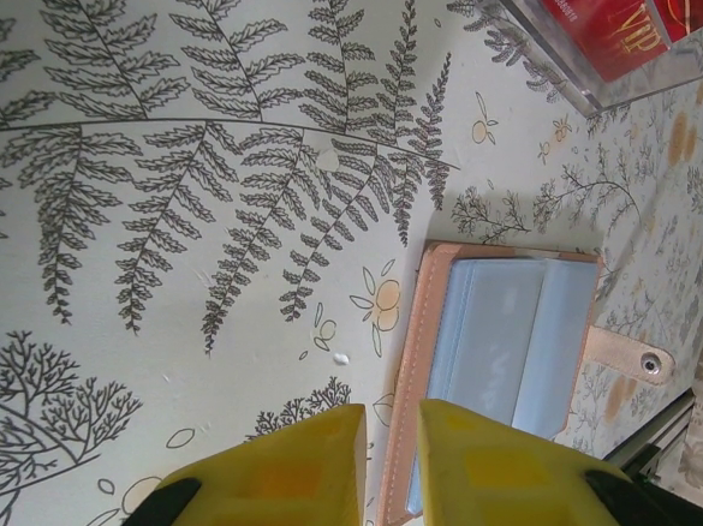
How far is the card holder seen at column 501, row 312 displaced sideways from the gripper fingers (metres)? Count right as positive.

0.044

what is distance of the card holder seen at column 501, row 312 to the camera
Report lengths in metres.

0.181

